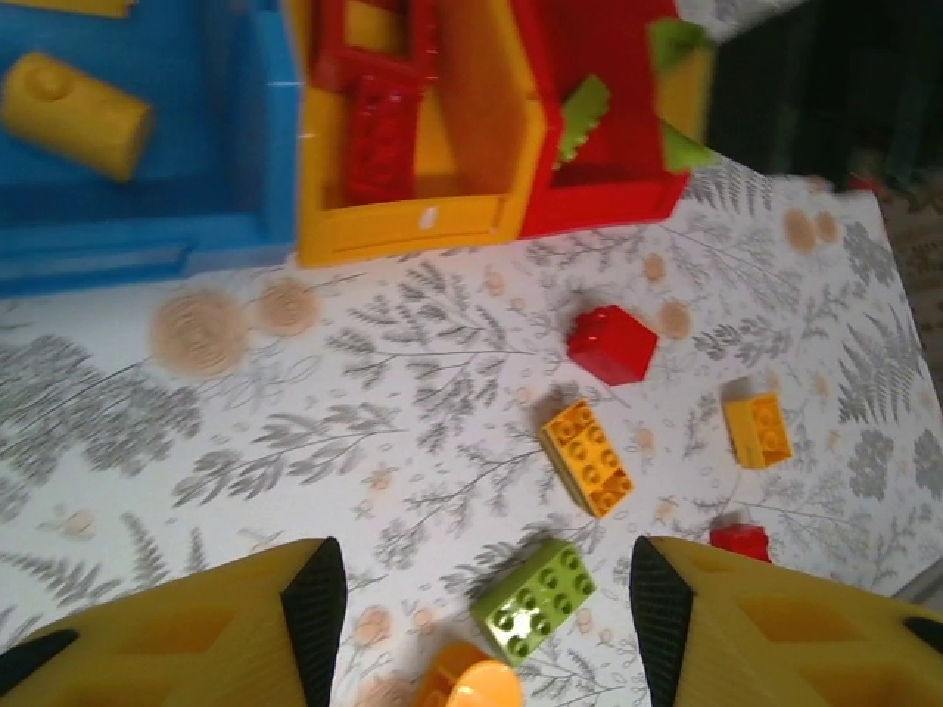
Estimate the actual length of the green brick at pixel 534,595. Report lengths in millimetres.
64 mm or so.

How wide must the gripper open to fit around the green brick at pixel 534,595? Report lengths in millimetres.
That'd be about 37 mm.

How far are the green brick at pixel 534,595 and the blue container at pixel 148,206 from each other? Report lengths in millimetres.
~265 mm

